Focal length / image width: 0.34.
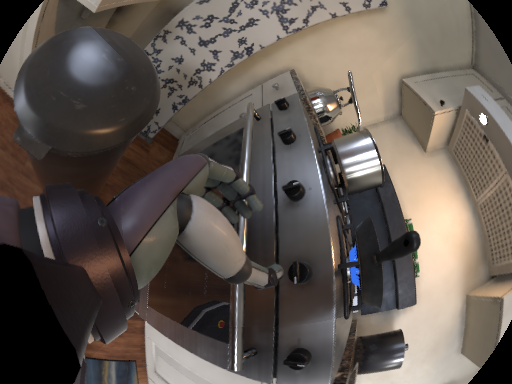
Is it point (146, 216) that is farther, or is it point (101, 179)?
point (101, 179)

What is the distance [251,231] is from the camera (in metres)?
0.35

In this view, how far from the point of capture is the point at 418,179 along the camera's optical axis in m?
0.64

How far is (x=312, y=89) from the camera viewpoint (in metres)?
0.64

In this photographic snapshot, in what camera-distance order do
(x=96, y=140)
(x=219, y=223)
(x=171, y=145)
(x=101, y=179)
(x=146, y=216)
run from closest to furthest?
(x=146, y=216) → (x=219, y=223) → (x=96, y=140) → (x=101, y=179) → (x=171, y=145)

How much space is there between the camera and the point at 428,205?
56.5 centimetres

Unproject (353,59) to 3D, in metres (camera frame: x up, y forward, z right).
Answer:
(0.680, 0.599, 0.501)

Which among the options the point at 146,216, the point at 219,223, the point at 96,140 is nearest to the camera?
the point at 146,216

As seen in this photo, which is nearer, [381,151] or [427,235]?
[427,235]

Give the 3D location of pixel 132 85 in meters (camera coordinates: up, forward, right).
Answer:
(0.186, 0.205, -0.215)

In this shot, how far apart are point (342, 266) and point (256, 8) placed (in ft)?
2.79

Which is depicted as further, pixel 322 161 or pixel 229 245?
pixel 322 161

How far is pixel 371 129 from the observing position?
36.81 inches

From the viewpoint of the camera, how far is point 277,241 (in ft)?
1.08

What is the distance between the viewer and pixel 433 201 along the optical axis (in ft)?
1.81

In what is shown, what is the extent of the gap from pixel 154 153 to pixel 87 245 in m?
1.12

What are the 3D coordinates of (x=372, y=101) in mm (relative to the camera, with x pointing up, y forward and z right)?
(561, 795, 723)

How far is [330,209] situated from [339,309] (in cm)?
19.7

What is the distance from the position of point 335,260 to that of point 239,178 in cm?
21.4

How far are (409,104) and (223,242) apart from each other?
1211mm

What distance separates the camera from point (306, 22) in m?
0.43

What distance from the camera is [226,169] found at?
0.16 meters

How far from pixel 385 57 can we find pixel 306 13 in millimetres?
507
